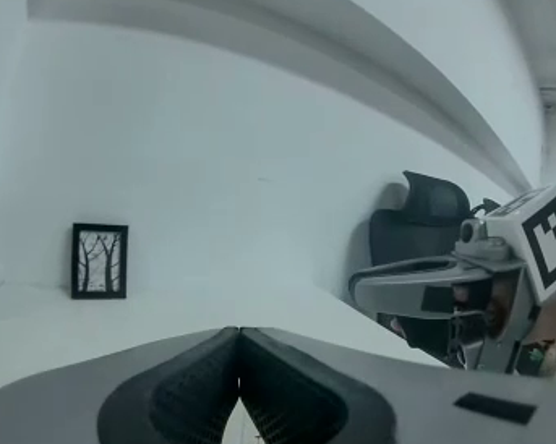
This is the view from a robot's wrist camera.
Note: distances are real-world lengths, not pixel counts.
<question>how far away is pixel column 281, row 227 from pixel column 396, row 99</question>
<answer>Around 25.6 inches</answer>
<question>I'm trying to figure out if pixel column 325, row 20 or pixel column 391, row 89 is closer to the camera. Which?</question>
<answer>Pixel column 325, row 20</answer>
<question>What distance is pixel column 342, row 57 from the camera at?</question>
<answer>Around 25.6 inches</answer>
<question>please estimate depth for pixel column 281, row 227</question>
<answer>Around 25.3 inches</answer>
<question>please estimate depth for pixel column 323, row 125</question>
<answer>Around 25.7 inches</answer>
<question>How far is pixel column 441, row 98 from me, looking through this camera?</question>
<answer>Around 34.0 inches</answer>
